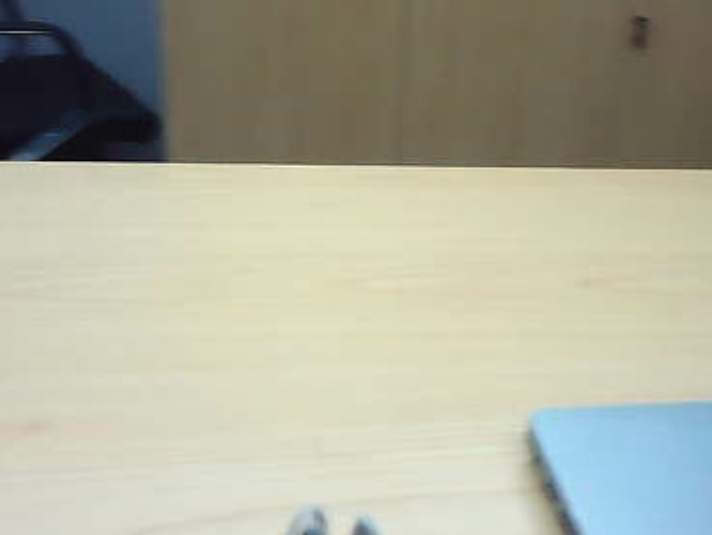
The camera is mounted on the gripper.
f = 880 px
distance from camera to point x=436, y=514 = 37.9 cm
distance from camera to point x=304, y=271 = 57.3 cm
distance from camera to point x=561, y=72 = 195.3 cm
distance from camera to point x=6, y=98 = 194.3 cm
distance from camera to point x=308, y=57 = 187.9 cm
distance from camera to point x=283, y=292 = 54.8 cm
